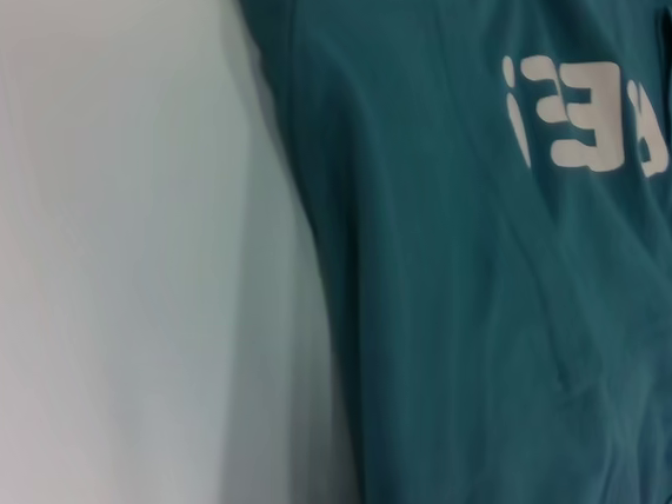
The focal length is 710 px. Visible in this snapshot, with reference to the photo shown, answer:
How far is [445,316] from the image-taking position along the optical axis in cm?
23.4

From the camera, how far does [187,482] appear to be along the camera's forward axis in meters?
0.17

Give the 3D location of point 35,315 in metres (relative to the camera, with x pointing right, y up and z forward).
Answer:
(-0.066, -0.014, 0.157)

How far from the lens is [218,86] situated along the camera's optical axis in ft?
0.68

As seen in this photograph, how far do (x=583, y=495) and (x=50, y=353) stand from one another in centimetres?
20.8

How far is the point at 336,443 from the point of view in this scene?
0.682 ft

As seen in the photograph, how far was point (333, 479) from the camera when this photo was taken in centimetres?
20.4

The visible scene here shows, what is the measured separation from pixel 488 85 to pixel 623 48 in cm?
15.2

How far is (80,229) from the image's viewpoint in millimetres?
169

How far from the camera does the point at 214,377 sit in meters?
0.18

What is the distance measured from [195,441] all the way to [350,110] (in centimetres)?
10.7

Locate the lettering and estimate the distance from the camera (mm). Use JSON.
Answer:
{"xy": [606, 118], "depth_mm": 362}

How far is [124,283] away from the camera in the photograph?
6.83 inches

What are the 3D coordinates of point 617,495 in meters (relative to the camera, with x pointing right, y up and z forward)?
(0.116, -0.100, 0.298)

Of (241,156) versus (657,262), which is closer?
(241,156)

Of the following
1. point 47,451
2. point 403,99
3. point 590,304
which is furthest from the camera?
point 590,304

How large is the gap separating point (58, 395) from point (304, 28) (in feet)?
0.42

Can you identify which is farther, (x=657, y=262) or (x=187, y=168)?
(x=657, y=262)
